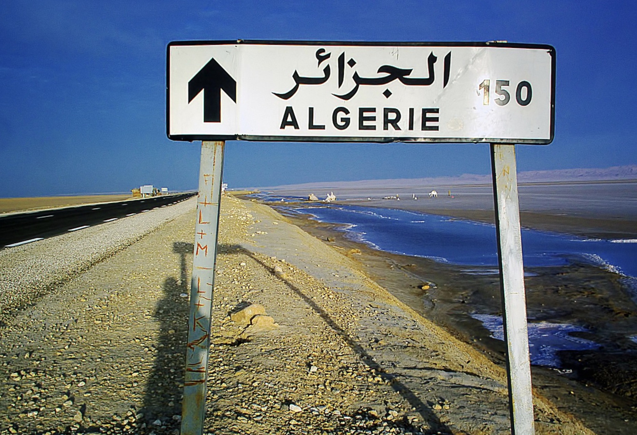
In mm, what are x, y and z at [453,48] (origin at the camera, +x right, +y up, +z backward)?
(674, 845, -2188)

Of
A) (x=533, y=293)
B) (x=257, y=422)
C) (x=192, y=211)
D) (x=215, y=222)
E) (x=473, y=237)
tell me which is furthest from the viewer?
(x=192, y=211)

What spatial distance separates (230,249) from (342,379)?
6888 mm

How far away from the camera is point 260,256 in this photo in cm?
969

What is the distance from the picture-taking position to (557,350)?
21.5ft

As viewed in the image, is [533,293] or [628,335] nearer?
[628,335]

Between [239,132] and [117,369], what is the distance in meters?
2.69

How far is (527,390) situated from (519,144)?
1.25 metres

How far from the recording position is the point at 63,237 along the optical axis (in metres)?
13.0

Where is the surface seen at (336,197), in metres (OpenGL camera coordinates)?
(3.19, 3.55, -77.81)

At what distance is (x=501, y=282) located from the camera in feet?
7.16

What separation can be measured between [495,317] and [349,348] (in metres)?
4.65

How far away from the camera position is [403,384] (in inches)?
152

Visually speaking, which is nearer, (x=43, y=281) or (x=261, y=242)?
(x=43, y=281)

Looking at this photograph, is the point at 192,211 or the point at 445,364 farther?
the point at 192,211

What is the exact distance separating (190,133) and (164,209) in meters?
26.7

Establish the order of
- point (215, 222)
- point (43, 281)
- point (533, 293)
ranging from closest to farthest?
1. point (215, 222)
2. point (43, 281)
3. point (533, 293)

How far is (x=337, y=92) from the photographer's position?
7.12ft

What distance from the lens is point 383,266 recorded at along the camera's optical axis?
13211 millimetres

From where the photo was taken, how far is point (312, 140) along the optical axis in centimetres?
215

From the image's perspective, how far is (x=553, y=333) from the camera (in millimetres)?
7234

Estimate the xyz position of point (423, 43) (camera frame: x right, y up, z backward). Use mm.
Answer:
(527, 871, -2189)

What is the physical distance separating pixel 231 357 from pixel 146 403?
986mm
